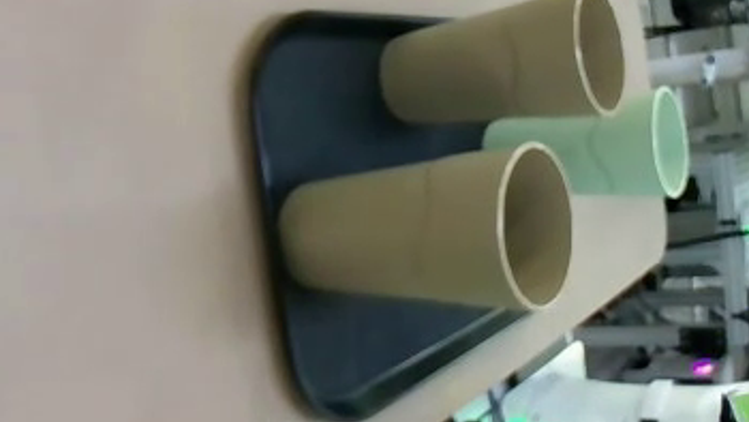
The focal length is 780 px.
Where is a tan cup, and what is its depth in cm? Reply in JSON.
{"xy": [463, 228], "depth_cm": 36.6}
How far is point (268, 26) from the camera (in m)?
0.46
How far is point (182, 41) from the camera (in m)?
0.40
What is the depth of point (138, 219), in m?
0.37
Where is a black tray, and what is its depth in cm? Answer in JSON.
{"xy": [358, 350], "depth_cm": 50.0}
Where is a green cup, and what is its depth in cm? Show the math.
Location: (634, 148)
Edges: (484, 142), (688, 142)
Apparent size = 688 - 484 = 204 px
True size ≈ 17.2 cm
Depth = focal length * true size / apparent size = 780 * 17.2 / 204 = 65.8 cm
